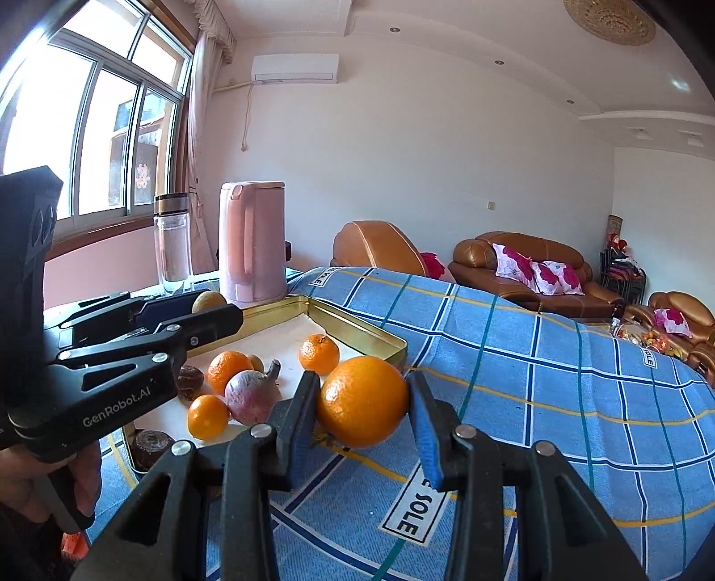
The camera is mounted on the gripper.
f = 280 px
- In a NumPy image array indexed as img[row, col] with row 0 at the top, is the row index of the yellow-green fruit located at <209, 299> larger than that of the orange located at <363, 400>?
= no
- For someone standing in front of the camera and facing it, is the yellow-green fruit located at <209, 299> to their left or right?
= right
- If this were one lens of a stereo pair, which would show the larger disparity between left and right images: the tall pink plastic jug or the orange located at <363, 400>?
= the orange
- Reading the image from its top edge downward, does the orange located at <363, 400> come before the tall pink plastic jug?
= no
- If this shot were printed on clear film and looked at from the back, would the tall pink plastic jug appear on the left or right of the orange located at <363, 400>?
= right
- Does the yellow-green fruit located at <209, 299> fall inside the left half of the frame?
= yes
